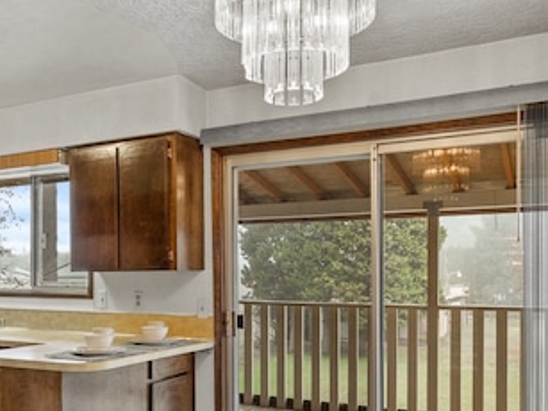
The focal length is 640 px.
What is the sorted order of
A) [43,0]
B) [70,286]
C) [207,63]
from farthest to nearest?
1. [70,286]
2. [207,63]
3. [43,0]

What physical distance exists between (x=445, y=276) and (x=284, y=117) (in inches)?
59.1

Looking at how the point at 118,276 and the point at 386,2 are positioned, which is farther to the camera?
the point at 118,276

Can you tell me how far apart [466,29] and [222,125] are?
141cm

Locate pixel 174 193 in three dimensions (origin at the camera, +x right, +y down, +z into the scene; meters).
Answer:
(-0.58, -0.06, 3.66)

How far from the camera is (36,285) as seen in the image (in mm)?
4573

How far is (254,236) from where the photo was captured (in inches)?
159

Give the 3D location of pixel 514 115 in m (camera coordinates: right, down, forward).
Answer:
(1.14, -0.42, 3.35)

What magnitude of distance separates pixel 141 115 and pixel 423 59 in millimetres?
1572

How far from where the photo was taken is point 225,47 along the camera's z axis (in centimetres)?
329

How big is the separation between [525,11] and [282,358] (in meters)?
2.49

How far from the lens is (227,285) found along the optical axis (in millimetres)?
3880

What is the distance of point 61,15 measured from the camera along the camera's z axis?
2834mm

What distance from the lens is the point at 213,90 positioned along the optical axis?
397cm

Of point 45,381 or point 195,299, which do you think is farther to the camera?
point 195,299

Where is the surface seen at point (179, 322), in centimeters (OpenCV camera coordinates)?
(-59, 72, 388)

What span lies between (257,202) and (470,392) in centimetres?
198

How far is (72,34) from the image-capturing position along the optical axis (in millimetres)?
3060

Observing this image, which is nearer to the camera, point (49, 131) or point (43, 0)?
point (43, 0)

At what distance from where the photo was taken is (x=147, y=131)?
12.4ft

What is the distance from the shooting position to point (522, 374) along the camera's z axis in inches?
123

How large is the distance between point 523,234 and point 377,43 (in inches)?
45.1

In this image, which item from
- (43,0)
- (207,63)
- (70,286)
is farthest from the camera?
(70,286)
